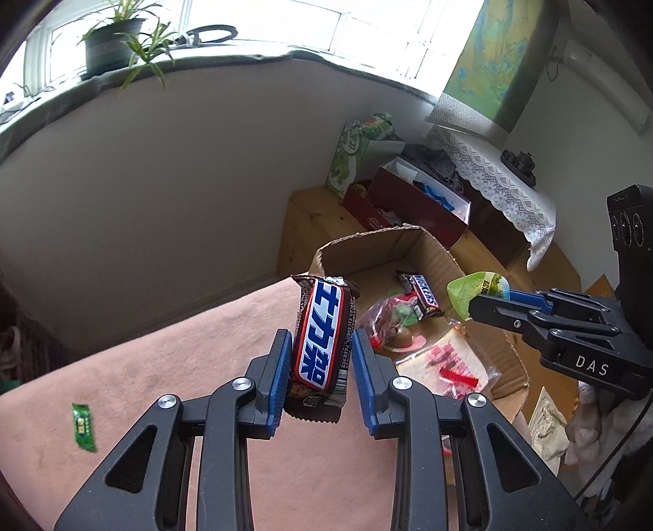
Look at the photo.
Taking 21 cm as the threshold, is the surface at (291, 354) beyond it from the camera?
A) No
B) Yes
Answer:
A
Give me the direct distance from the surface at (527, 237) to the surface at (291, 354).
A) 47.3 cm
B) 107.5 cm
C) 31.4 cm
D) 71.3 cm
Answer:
B
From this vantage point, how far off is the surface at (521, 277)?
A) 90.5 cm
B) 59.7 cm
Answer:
A
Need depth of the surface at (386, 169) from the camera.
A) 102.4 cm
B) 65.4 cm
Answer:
B
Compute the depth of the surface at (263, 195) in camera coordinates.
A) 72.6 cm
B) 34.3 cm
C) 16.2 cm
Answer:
A
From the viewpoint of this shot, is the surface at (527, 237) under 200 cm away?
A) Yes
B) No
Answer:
A
